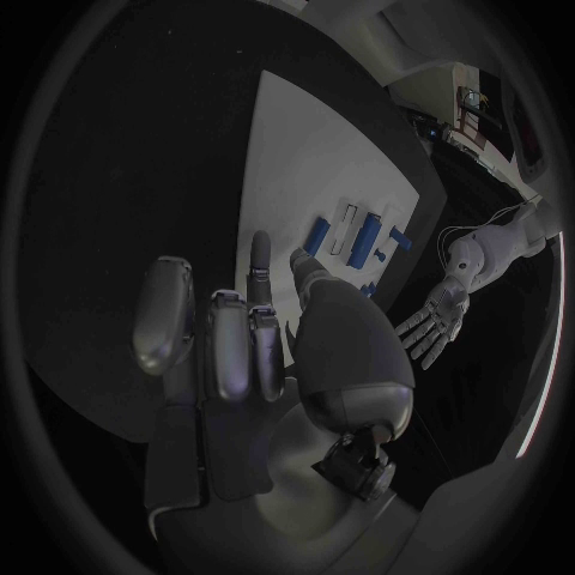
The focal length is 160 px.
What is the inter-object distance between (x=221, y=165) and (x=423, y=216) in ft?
1.86

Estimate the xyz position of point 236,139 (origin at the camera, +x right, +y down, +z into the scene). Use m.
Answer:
(-0.034, -0.084, 0.094)

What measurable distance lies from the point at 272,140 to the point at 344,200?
111mm

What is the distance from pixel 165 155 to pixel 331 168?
5.91 inches

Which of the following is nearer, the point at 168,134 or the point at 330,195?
the point at 168,134

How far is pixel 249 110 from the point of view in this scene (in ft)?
0.28

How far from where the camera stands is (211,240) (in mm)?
128

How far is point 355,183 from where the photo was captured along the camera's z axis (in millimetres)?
175

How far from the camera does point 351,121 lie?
0.13m

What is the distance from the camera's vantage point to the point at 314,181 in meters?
0.15

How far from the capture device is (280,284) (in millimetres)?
197

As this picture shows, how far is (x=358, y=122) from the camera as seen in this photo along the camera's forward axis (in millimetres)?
132

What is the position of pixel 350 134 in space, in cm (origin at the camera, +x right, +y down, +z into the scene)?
(7.1, -13.1, 13.5)

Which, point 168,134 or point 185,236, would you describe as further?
point 185,236

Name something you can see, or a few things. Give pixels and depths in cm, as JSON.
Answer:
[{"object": "long block", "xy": [368, 237], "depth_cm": 19.4}, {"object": "board", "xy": [300, 144], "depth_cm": 11.9}]

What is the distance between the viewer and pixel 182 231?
11.0 centimetres

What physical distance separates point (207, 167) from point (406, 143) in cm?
30.4
